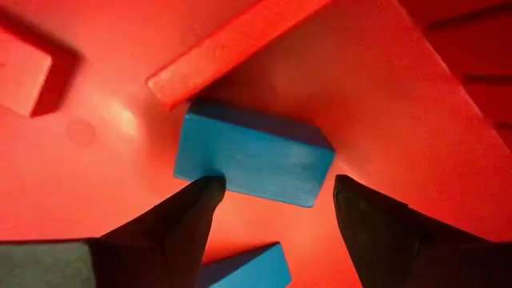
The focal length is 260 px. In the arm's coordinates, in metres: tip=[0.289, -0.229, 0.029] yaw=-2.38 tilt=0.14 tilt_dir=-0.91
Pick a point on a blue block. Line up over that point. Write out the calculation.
Blue block: pixel (270, 152)
Spot straight below the gripper: (278, 184)
Offset right in the image ≈ -0.004 m
Offset up in the image ≈ 0.015 m
Image right, in the arm's axes = (cos(yaw), sin(yaw)) = (cos(-2.38), sin(-2.38)) = (-0.724, -0.690)
Image up, in the arm's axes = (-sin(yaw), cos(yaw)) = (0.690, -0.724)
Move = offset right * image right + offset up * image up = -0.004 * (-0.724, -0.690) + 0.015 * (0.690, -0.724) = (0.013, -0.008) m
Target = tip + move = (0.289, -0.229) + (0.013, -0.008) = (0.302, -0.237) m
Length of the move = sqrt(0.013^2 + (-0.008)^2) = 0.015 m
Already lined up (within 0.02 m)? 0.015 < 0.02, so yes
